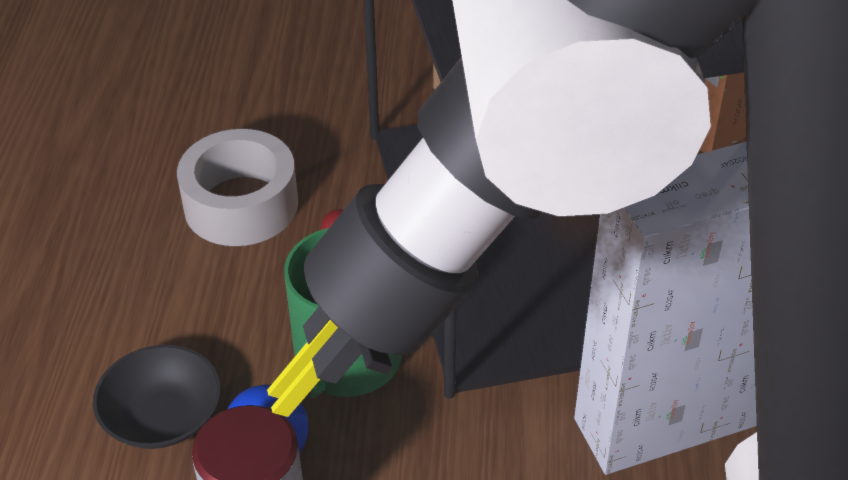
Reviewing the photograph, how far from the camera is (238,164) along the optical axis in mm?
1256

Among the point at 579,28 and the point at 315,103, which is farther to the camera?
the point at 315,103

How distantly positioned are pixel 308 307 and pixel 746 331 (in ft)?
1.080

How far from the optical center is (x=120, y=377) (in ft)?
3.536

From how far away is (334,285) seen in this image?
0.650 meters

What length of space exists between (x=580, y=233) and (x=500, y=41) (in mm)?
649

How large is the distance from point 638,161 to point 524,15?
85mm

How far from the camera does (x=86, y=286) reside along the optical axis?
1.173 meters

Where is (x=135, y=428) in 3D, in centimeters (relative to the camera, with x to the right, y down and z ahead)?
(-23.2, 15.2, 106.1)

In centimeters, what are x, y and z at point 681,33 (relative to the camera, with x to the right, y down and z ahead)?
(10.6, -8.5, 54.1)

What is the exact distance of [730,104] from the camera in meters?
1.245

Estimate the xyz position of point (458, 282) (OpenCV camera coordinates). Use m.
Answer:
(0.017, 0.021, 0.652)

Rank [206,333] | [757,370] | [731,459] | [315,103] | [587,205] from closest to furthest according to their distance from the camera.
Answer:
[587,205]
[757,370]
[731,459]
[206,333]
[315,103]

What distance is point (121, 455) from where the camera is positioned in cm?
104.7

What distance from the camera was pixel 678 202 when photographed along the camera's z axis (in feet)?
2.815

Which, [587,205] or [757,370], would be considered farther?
[757,370]

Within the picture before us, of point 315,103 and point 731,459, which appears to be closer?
point 731,459

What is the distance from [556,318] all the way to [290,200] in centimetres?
27.0

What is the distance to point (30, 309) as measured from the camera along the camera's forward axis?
1.154 m

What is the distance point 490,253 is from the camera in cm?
118.6

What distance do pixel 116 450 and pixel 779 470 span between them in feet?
1.748

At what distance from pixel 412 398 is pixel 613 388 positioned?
193 mm

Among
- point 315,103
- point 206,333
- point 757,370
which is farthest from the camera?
point 315,103
